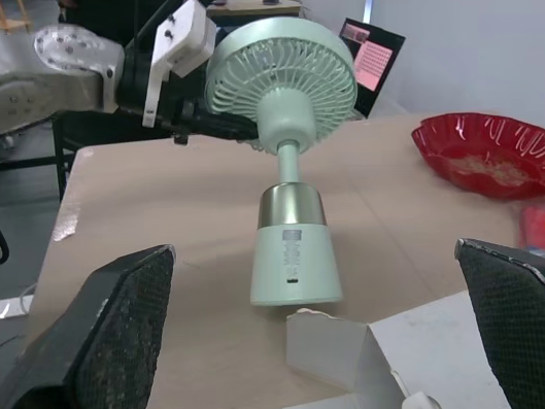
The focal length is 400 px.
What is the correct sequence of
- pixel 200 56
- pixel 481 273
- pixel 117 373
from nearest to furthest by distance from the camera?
pixel 117 373
pixel 481 273
pixel 200 56

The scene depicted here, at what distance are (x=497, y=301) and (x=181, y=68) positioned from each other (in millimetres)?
299

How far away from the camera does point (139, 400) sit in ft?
0.245

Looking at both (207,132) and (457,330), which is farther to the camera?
(207,132)

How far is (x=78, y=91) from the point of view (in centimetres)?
32.1

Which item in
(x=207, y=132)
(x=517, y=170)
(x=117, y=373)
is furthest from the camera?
(x=517, y=170)

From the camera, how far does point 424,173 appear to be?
0.592 metres

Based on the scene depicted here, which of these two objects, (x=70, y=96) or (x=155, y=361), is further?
(x=70, y=96)

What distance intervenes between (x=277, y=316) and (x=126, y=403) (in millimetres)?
315

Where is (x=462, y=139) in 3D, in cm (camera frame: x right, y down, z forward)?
(30.7, -10.5, 64.8)

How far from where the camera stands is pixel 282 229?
344 mm

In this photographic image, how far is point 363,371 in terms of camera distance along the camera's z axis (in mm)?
297

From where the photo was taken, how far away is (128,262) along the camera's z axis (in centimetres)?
8.2

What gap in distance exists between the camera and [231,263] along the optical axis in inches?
17.04

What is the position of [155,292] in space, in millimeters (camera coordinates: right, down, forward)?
(-25, 19, 86)

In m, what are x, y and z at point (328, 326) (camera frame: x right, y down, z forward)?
(0.040, 0.087, 0.285)

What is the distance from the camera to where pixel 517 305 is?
7.3 cm

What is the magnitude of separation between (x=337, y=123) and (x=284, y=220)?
0.119 m

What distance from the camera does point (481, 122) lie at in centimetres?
64.7

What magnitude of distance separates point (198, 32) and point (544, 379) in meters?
0.302

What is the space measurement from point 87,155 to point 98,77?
1.185 feet

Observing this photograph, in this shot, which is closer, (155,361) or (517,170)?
(155,361)

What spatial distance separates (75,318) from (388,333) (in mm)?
228
